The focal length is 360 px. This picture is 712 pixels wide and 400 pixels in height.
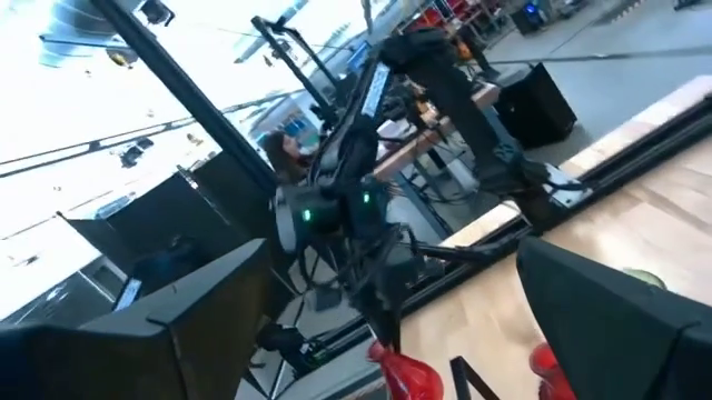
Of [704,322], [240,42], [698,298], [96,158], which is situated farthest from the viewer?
[240,42]

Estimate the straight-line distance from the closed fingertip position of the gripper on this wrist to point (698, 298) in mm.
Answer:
470

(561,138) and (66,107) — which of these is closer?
(561,138)

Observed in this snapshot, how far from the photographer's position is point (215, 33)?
3.954m

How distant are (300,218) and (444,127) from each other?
151.4 cm

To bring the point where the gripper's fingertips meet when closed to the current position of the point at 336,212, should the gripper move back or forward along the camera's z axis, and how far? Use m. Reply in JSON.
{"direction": "forward", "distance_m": 0.315}

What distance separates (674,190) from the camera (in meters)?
0.523

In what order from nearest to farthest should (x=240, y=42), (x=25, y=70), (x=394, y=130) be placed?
(x=394, y=130) < (x=25, y=70) < (x=240, y=42)

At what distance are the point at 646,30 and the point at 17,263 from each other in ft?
18.965

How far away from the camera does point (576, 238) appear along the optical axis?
0.582 m

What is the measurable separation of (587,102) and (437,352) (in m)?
2.857

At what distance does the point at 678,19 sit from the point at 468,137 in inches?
134.38

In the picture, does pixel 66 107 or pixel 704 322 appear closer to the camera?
pixel 704 322

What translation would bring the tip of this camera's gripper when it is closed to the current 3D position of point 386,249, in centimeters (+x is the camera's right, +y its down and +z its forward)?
(2.7, 4.0, 31.3)

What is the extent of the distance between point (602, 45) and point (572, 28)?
0.981 m

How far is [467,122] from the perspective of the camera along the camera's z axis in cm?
59.6

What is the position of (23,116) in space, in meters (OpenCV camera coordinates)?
(-2.887, -0.727, 3.130)

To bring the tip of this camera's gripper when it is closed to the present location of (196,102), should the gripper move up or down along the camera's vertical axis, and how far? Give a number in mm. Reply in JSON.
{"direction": "up", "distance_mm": 190}

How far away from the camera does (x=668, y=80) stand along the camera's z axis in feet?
7.340

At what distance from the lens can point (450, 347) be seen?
584mm

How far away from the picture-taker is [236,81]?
413.9 centimetres

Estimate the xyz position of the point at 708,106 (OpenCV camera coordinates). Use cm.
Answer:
(58.3, -15.3, 59.1)

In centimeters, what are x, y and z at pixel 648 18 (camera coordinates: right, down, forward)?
(260.8, -160.5, 317.5)

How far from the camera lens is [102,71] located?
135.93 inches

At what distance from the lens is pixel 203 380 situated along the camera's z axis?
7.3 centimetres

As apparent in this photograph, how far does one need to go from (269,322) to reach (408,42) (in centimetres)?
62.0

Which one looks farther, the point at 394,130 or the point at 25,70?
the point at 25,70
